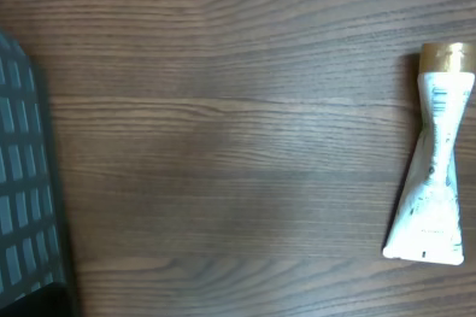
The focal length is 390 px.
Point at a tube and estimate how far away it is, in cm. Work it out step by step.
Pixel: (423, 238)
Opposite edges: (423, 261), (437, 43)
Apparent span = sqrt((437 - 423)**2 + (261 - 43)**2) = 218 px
Physical span ~ 20.5 cm
Depth = focal length * physical span / apparent span = 390 * 20.5 / 218 = 36.7 cm
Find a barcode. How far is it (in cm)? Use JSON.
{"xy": [440, 94], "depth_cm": 33.7}
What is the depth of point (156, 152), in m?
0.394
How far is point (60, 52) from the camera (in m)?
0.386
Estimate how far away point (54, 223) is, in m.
0.362
